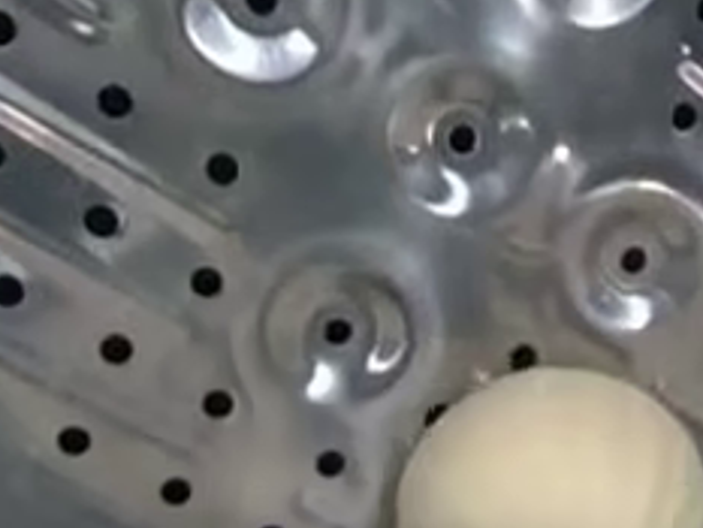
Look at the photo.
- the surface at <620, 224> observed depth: 22.8 cm.
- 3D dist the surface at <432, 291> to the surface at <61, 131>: 8.3 cm.
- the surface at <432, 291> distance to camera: 22.8 cm.
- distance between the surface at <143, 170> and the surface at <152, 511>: 7.6 cm.
